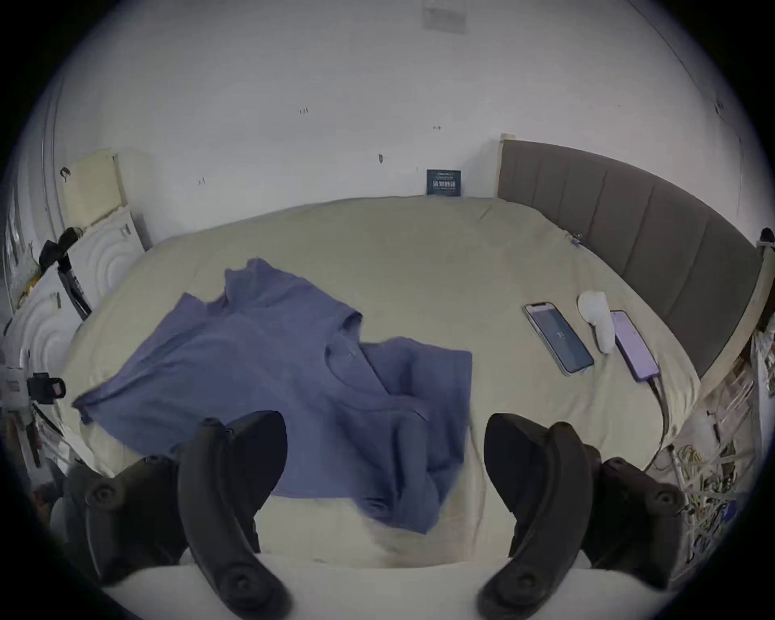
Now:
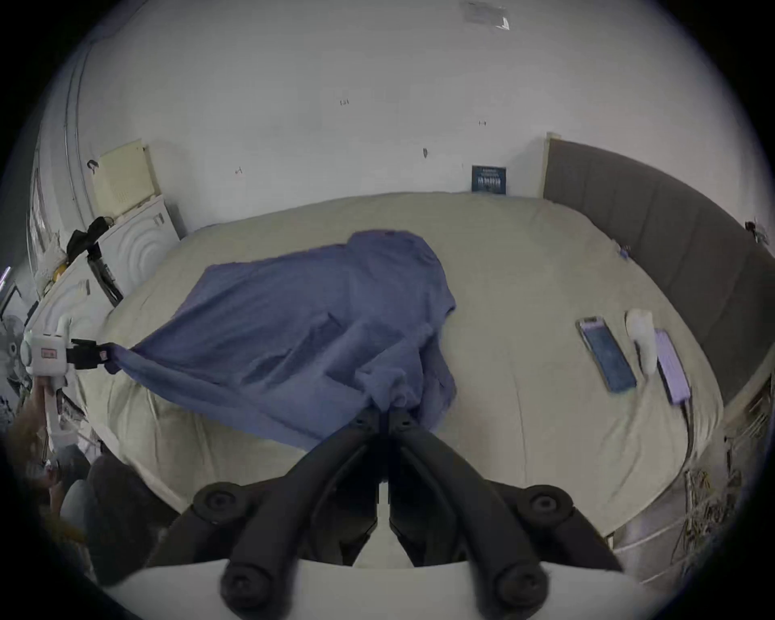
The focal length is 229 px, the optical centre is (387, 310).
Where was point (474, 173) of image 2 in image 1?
[429, 177]
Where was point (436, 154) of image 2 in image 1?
[391, 159]
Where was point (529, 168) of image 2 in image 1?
[483, 169]
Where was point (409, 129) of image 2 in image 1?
[365, 136]
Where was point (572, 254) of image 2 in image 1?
[521, 246]
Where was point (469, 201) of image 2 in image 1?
[422, 203]
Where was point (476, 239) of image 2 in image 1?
[424, 238]
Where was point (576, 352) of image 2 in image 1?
[524, 336]
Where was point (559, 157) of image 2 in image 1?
[512, 156]
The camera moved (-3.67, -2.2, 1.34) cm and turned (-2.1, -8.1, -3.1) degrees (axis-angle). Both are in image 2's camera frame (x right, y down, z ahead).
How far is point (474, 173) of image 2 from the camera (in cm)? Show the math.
Match in image 1: (429, 177)
Lens distortion: too large to triangulate
Depth: about 91.6 cm
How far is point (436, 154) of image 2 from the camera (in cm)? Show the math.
Match in image 1: (391, 159)
Lens distortion: too large to triangulate
Depth: about 87.9 cm
